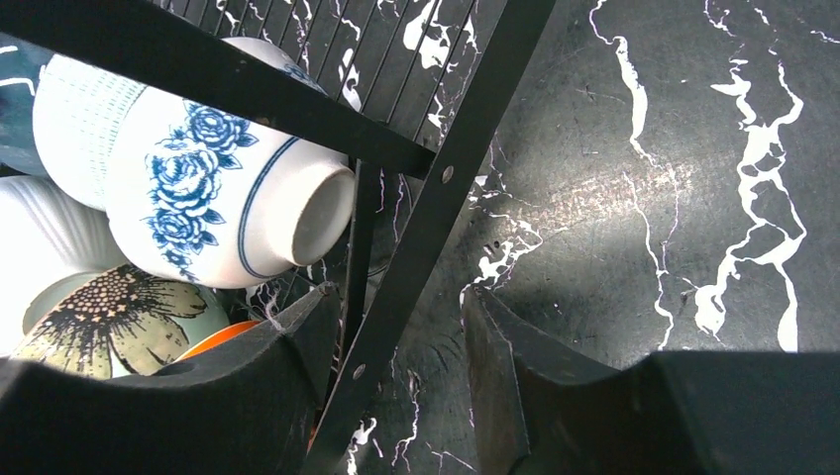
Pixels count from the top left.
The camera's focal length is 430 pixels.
Prompt: Estimate the straight-line distance from the gripper tips to the blue-and-white patterned bowl at pixel x=229, y=193. Answer in a sentence.
Response: The gap between the jaw tips and the blue-and-white patterned bowl at pixel x=229, y=193 is about 7.2 centimeters.

